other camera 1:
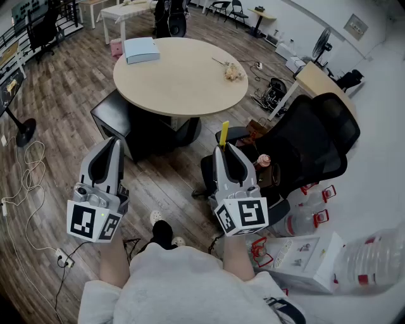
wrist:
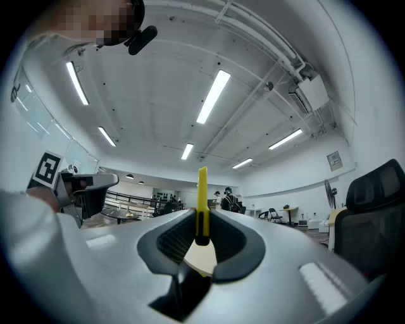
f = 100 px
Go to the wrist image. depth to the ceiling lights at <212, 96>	1.5 meters
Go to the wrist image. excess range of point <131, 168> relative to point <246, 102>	1.7 meters
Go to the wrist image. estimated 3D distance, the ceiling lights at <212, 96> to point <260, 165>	4.9 meters
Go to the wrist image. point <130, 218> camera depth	1.4 meters
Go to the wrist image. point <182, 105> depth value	2.6 meters
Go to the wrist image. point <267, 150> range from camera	4.1 meters
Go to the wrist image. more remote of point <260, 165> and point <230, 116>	point <260, 165>
